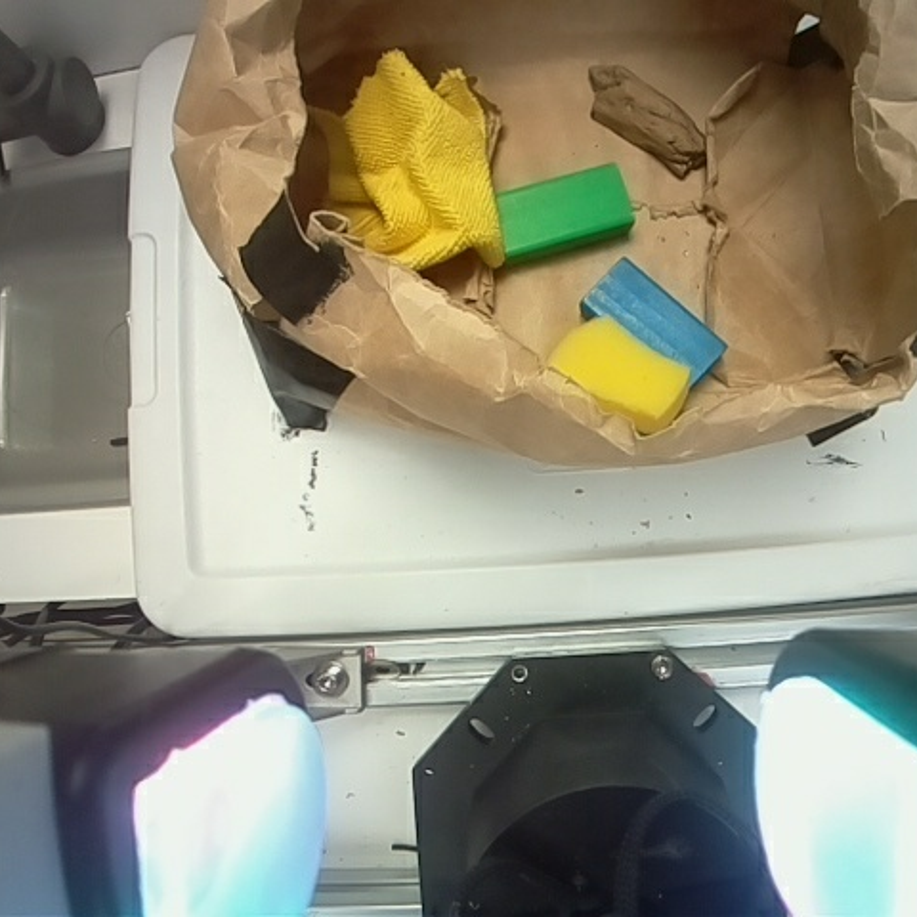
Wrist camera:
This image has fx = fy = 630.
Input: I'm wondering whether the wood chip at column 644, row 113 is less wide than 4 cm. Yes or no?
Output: Yes.
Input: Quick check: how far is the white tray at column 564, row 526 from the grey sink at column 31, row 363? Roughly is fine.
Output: Roughly 35 cm.
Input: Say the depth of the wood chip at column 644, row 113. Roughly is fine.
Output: Roughly 28 cm.
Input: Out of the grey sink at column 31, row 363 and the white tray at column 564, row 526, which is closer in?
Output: The white tray.
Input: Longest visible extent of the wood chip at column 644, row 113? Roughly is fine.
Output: Roughly 7 cm.
